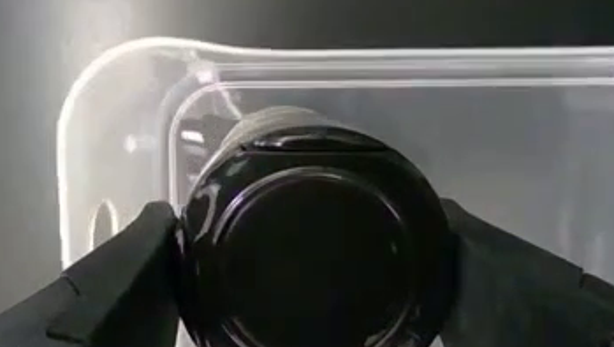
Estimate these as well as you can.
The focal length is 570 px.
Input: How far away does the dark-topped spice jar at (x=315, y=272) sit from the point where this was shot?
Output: About 92 millimetres.
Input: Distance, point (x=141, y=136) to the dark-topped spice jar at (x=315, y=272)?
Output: About 135 millimetres.
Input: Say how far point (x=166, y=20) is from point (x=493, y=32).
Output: About 119 millimetres.
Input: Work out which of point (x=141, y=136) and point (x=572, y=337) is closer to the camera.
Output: Point (x=572, y=337).
